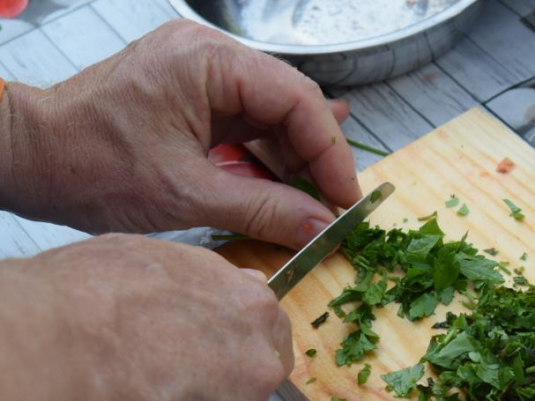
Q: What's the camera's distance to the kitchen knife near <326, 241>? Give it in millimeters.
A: approximately 688 millimeters
